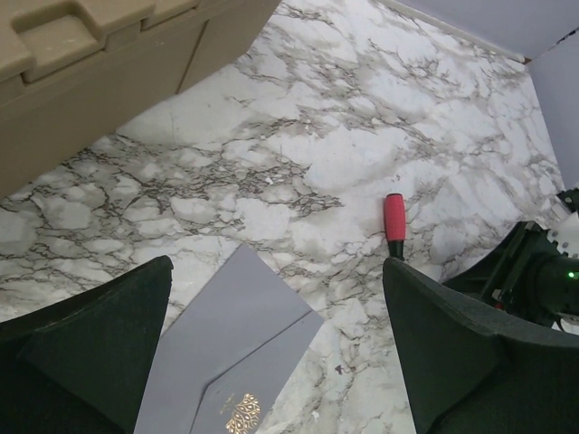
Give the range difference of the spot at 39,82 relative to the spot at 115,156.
-170 mm
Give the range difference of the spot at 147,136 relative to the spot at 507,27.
-365 mm
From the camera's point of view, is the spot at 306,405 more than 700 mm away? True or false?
False
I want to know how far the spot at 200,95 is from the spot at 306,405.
307 mm
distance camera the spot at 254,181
349 mm
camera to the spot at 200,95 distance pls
344 mm
